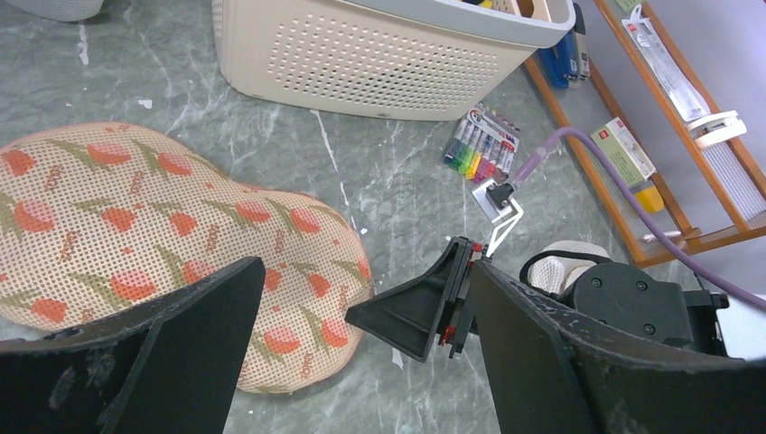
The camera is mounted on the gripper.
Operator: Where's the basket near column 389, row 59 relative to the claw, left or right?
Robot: The basket near column 389, row 59? right.
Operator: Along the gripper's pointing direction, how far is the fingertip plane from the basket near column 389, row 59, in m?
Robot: 0.29 metres.
